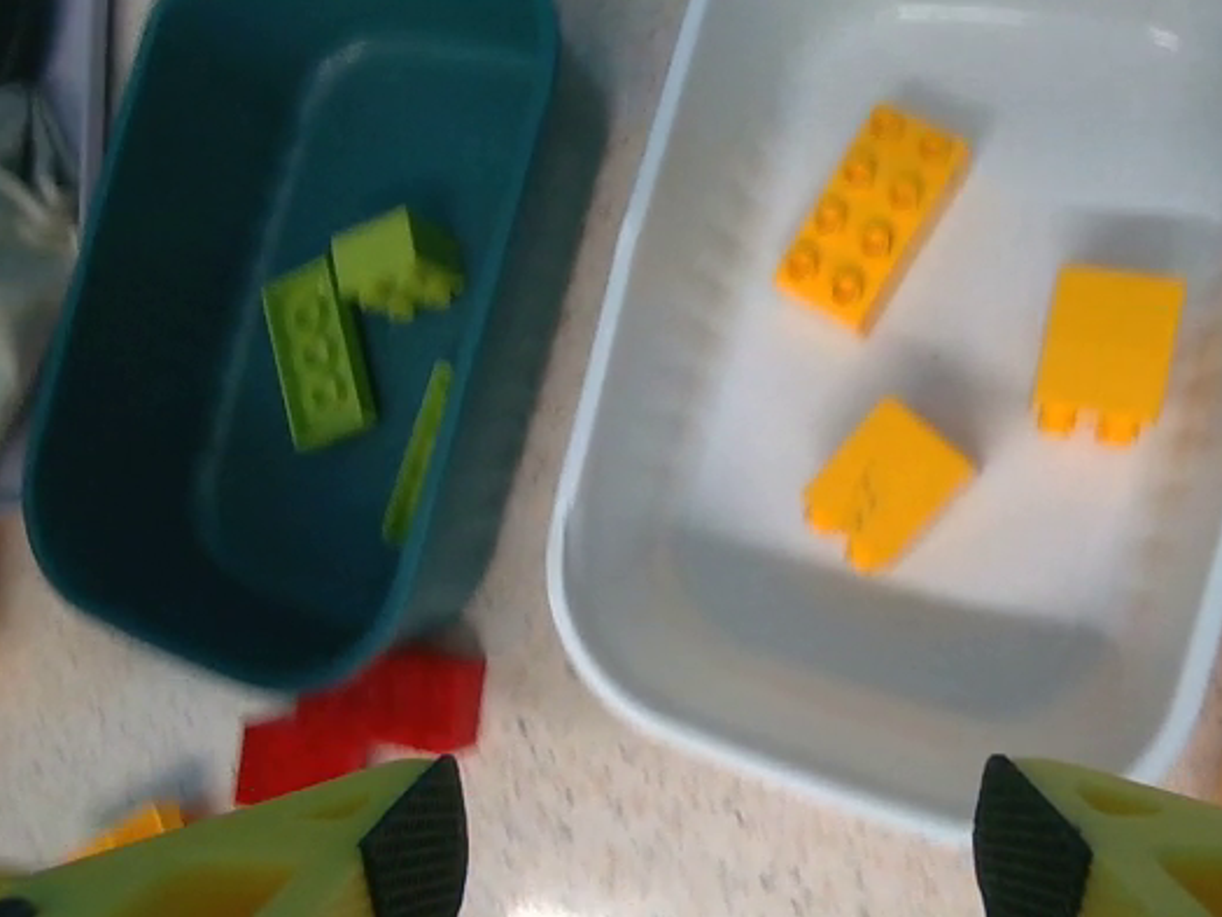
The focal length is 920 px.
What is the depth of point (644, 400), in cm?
27.2
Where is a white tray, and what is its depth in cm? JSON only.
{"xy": [1216, 176], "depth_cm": 25.9}
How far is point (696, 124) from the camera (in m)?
0.26
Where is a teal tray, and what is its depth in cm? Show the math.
Position in the image: (166, 502)
Opposite edges: (90, 228), (547, 354)
Apparent span = sqrt((547 - 90)^2 + (354 - 228)^2) = 474 px
Physical span ≈ 16.4 cm
Depth = focal length * physical span / apparent span = 920 * 16.4 / 474 = 31.8 cm
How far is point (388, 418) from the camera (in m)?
0.34
